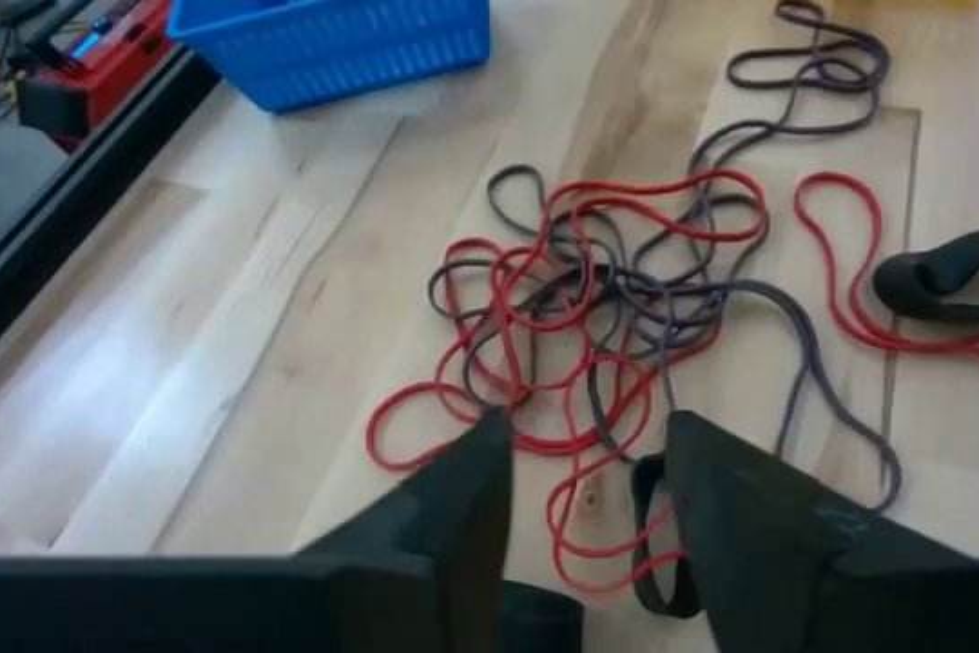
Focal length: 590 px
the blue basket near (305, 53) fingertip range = 26 centimetres
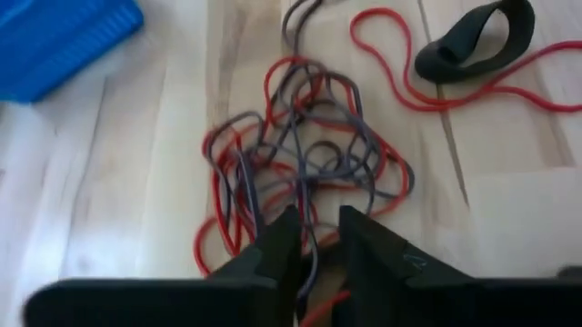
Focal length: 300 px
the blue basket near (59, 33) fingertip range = 23 centimetres
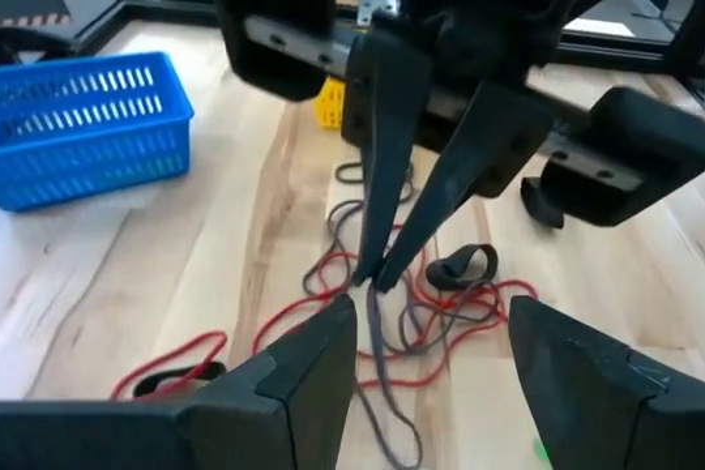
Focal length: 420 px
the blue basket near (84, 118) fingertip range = 39 centimetres
